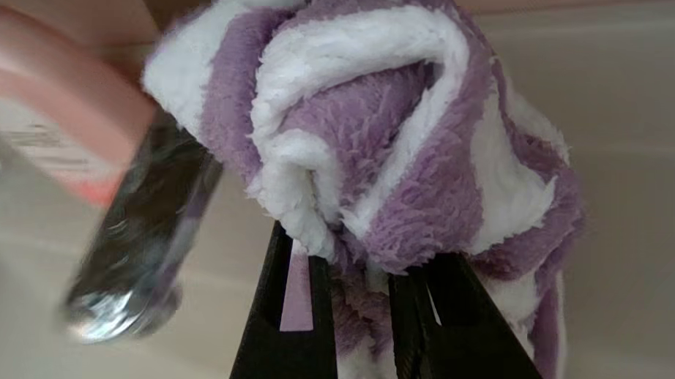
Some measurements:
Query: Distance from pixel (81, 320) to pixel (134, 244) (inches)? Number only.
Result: 1.3
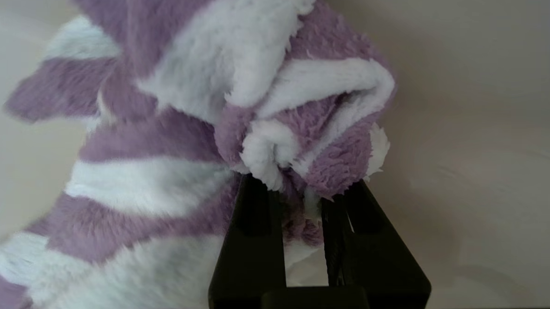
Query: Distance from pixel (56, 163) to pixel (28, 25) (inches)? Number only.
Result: 2.5
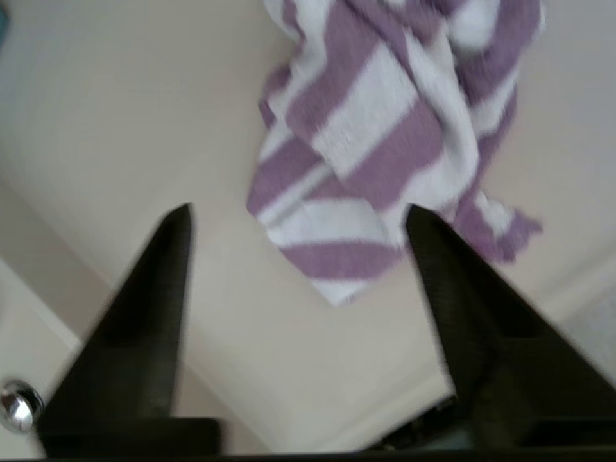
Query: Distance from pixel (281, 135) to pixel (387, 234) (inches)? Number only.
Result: 3.5
